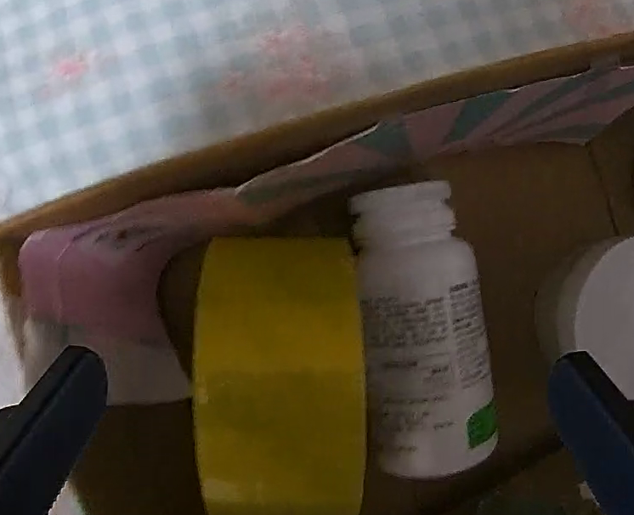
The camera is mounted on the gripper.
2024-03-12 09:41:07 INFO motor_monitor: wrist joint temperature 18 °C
The point at x=104, y=2 farther than the point at x=475, y=388 by? No need to be exact.
3cm

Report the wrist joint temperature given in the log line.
18 °C

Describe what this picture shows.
A gripper is held over an open cardboard box containing a yellow roll that looks like tape, a white bottle with printed text and other white items, on a blue and white checked cloth with pink patches.

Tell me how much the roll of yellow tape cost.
Can't tell from the photo.

